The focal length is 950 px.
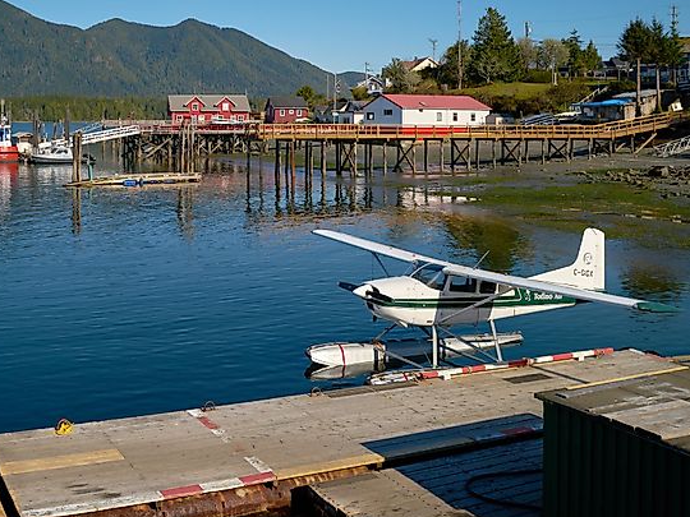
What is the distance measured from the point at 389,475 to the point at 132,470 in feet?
13.3

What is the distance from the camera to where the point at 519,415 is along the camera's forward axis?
59.2ft

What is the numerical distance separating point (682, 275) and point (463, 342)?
49.4 feet

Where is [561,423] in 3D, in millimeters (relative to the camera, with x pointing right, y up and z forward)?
(2667, -2038, 11922)

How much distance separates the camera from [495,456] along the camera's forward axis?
15918mm

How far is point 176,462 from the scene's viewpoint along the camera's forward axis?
1513 cm

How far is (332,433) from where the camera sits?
16.8 metres

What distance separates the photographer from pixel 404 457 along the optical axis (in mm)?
15693

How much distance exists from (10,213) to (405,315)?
41.9 m

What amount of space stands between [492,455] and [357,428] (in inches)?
99.1

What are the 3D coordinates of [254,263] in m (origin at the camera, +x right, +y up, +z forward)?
(-3.80, -0.22, 39.93)

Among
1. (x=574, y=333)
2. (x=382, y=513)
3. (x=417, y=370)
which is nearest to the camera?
(x=382, y=513)

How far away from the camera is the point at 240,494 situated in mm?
14285

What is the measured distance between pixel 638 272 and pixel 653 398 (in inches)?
1019

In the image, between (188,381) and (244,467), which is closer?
(244,467)

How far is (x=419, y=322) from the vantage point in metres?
22.7

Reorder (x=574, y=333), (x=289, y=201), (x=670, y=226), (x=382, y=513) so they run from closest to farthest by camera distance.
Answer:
1. (x=382, y=513)
2. (x=574, y=333)
3. (x=670, y=226)
4. (x=289, y=201)

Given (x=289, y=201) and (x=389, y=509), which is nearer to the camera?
(x=389, y=509)

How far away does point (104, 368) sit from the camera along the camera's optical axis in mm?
23963

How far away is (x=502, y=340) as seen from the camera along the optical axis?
25871 mm

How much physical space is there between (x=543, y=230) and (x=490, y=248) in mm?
6234

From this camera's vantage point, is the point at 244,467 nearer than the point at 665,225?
Yes

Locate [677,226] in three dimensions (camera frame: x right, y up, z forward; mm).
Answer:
(16216, 1547, 47774)
